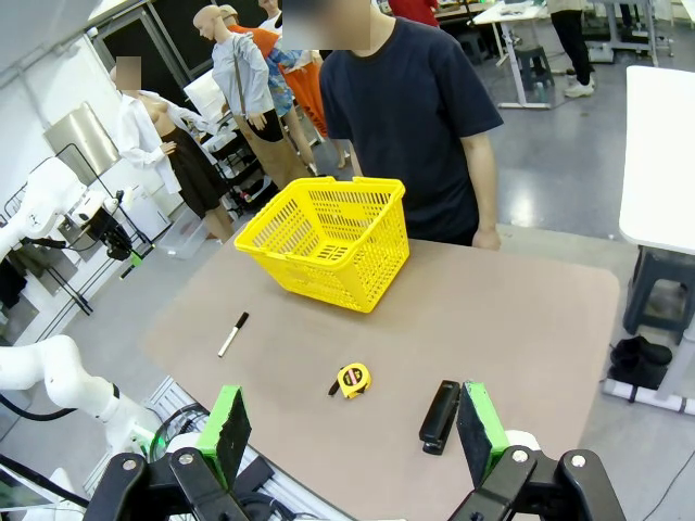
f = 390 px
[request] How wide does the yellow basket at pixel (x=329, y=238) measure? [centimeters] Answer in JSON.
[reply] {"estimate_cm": 37.1}
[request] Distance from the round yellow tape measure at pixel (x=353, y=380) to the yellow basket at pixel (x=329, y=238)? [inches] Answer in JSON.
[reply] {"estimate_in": 18.2}
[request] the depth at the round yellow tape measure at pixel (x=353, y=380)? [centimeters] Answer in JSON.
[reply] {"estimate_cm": 70.4}
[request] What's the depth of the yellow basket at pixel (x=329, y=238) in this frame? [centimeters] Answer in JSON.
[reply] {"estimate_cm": 106.0}
